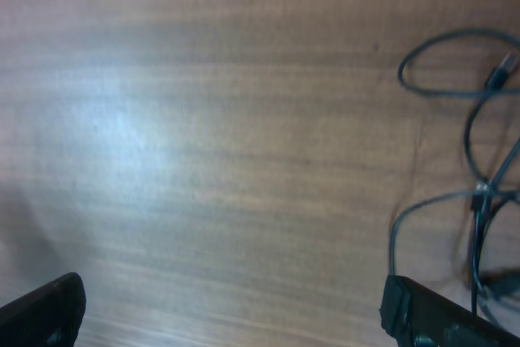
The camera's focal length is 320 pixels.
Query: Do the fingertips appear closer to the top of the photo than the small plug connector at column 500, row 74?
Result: No.
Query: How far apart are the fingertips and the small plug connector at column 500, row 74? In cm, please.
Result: It's 32.0 cm.
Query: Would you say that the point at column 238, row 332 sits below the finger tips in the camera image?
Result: Yes.
